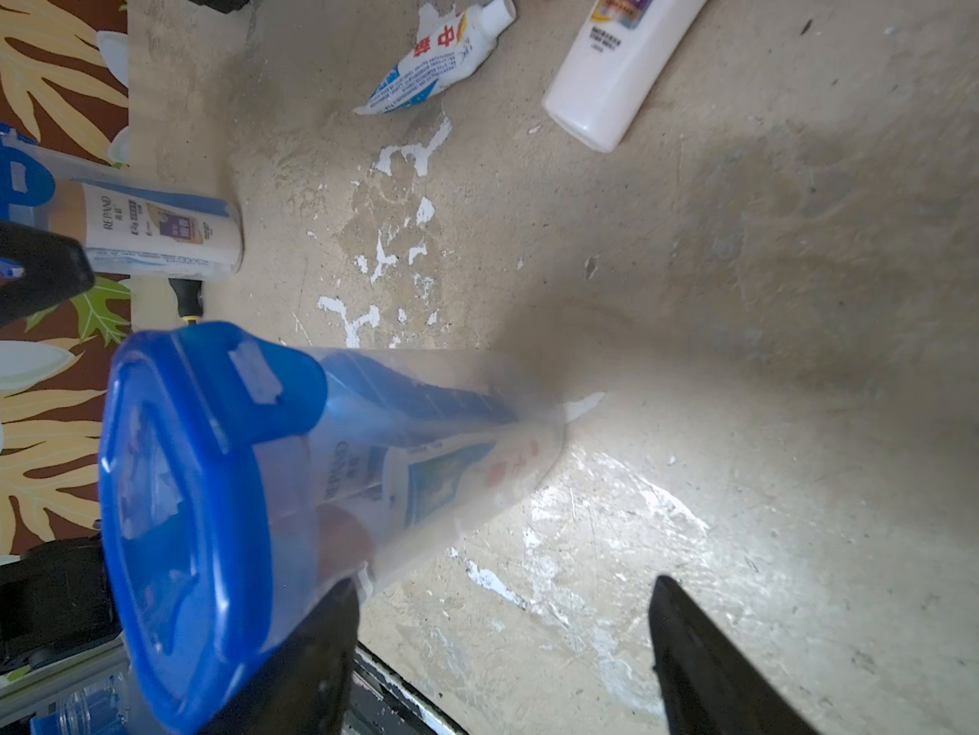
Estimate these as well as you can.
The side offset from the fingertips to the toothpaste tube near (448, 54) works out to 0.03 metres left.
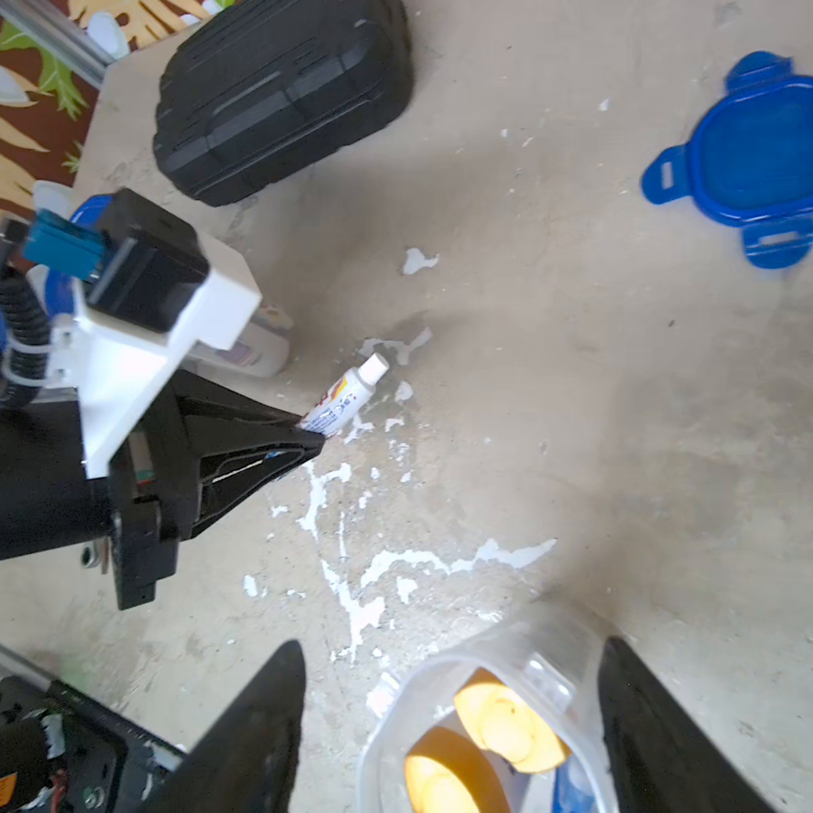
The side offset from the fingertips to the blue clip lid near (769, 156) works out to 0.18 metres right.
